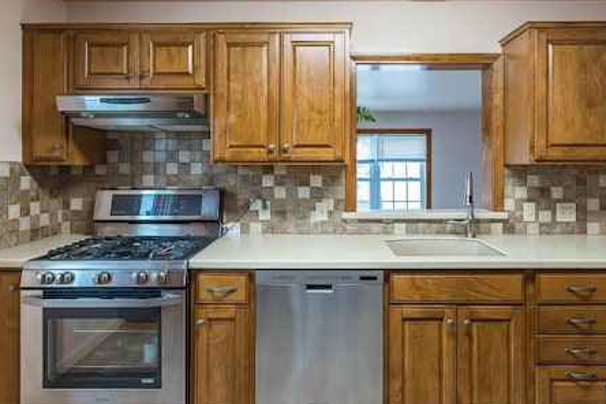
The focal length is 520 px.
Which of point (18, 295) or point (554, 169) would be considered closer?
point (18, 295)

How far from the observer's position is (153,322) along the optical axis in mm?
2359

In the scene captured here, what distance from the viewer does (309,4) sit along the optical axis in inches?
121

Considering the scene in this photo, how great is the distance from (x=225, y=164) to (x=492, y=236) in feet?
5.18

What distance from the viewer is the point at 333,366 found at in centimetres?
234

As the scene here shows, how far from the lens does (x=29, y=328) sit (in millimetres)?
2367

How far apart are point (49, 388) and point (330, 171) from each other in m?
1.78

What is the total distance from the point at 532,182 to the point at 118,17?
8.62 ft

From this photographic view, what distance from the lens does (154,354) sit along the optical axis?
7.76 ft

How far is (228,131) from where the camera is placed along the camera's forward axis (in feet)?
9.09

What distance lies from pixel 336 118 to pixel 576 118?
48.6 inches

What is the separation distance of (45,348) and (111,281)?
1.40ft

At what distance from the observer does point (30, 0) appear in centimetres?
290

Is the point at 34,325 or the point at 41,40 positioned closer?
the point at 34,325

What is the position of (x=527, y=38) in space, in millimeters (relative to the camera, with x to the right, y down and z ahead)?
(1160, -842, 2650)

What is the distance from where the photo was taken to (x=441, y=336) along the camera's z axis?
2.30 m

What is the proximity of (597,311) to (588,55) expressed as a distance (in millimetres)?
1303

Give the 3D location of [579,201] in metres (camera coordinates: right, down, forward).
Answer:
(1.63, 0.00, 2.99)

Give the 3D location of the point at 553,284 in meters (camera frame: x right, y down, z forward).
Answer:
(1.12, 0.37, 2.27)

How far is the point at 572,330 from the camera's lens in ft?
7.42

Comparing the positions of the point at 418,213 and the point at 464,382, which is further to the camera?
the point at 418,213
